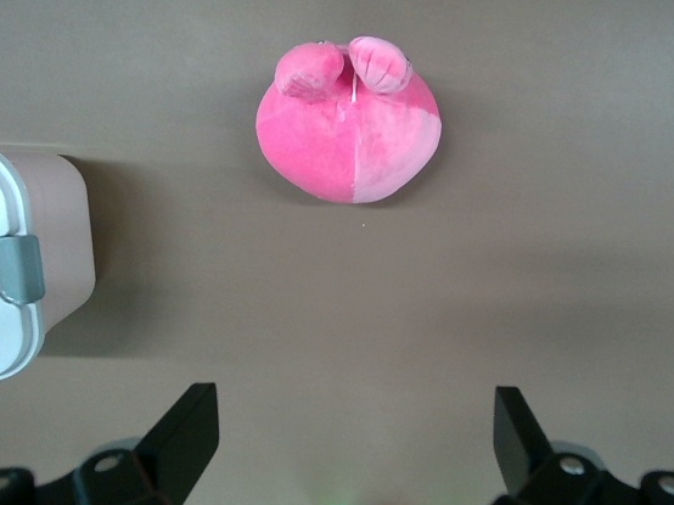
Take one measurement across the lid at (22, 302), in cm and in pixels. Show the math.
Physical size ≈ 18.6 cm
Opposite edges: (22, 181), (22, 368)
Apparent size = 368 - 181 = 187 px
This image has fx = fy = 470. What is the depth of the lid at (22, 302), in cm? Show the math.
Depth = focal length * physical size / apparent size = 470 * 18.6 / 187 = 46.7 cm
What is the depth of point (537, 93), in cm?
55.1
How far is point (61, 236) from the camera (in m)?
0.50
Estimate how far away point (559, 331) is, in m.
0.61
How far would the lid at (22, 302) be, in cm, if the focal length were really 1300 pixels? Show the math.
Depth = focal length * physical size / apparent size = 1300 * 18.6 / 187 = 129.3 cm
